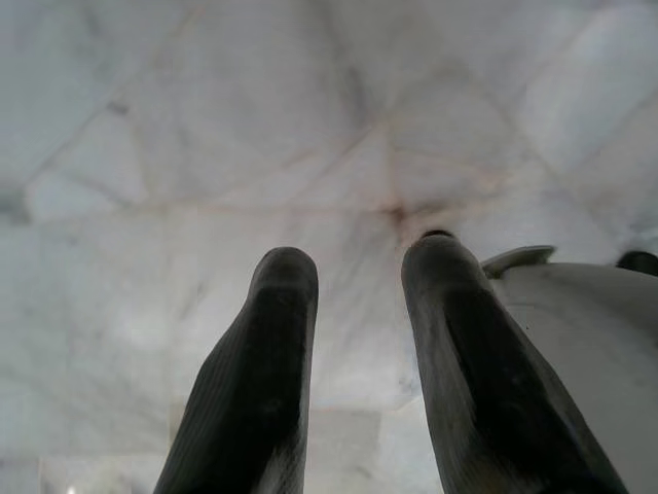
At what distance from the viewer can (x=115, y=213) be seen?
665 millimetres

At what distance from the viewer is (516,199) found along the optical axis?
2.064ft

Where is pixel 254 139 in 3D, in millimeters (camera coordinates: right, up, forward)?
(-118, 163, 640)

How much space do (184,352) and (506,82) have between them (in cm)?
65.5

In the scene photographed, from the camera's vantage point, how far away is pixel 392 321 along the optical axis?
0.65 m

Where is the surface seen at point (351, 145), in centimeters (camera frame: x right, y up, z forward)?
(2.9, 15.1, 63.4)

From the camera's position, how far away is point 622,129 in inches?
24.39

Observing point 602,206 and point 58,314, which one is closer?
point 602,206

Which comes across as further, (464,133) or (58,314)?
(58,314)

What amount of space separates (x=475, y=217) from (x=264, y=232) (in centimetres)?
32.3

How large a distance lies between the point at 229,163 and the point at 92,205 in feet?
0.77

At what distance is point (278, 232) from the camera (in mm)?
650

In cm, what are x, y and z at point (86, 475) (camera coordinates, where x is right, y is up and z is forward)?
(-41.7, -39.3, 70.9)

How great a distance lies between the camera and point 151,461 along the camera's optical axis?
70.2cm

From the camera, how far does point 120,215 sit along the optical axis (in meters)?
0.67

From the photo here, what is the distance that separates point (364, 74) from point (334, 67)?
0.152 feet

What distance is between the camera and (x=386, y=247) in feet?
2.11

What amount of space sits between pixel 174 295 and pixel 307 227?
244mm

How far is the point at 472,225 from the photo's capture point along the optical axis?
634mm

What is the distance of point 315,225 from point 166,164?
25.3cm
